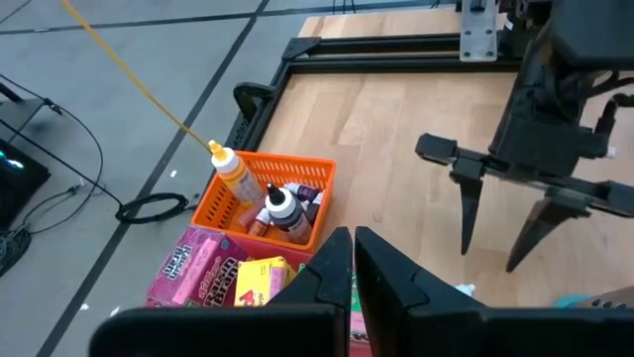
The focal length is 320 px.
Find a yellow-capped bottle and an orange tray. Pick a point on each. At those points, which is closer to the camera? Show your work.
Yellow-capped bottle: at (234, 173), depth: about 36.5 cm
Orange tray: at (275, 169), depth: about 40.9 cm
Compare the depths: 36.5 < 40.9
Answer: yellow-capped bottle
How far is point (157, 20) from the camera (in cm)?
275.2
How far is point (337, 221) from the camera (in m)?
0.392
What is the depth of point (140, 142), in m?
1.893
